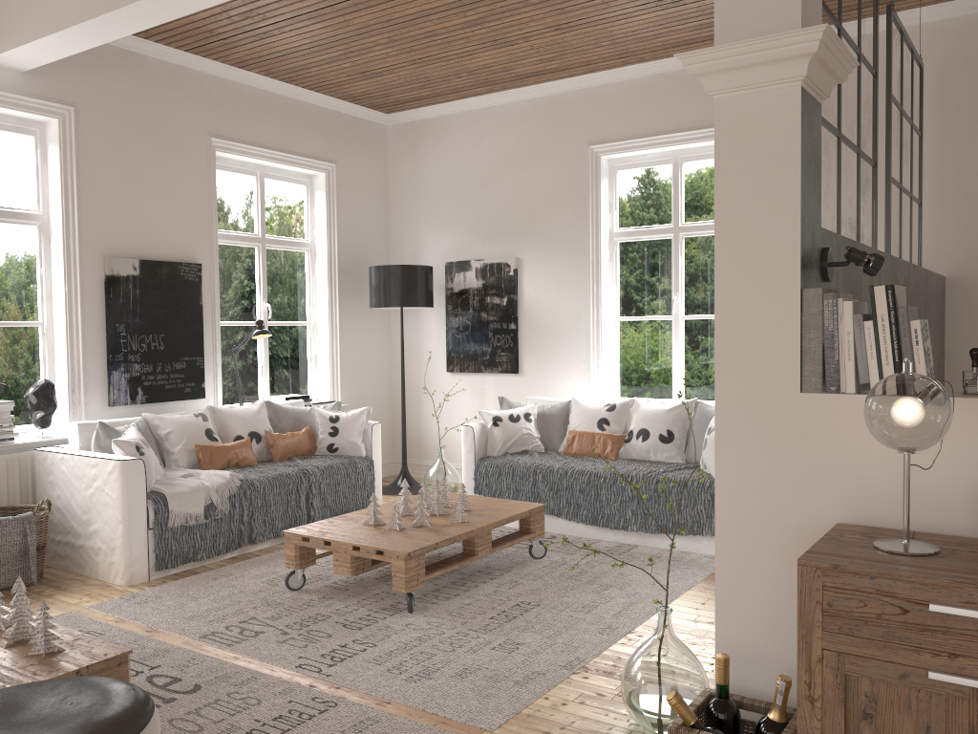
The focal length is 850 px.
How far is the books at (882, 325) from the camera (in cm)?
219.7
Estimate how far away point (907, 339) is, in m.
2.14
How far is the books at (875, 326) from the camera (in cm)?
220.5
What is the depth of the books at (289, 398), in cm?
645.7
